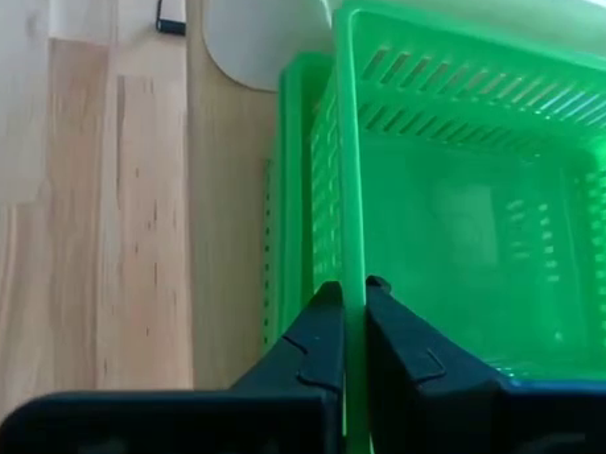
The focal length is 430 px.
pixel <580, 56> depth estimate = 15.8 cm
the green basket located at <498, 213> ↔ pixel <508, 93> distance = 5.9 cm
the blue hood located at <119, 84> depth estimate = not found
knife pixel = not in frame
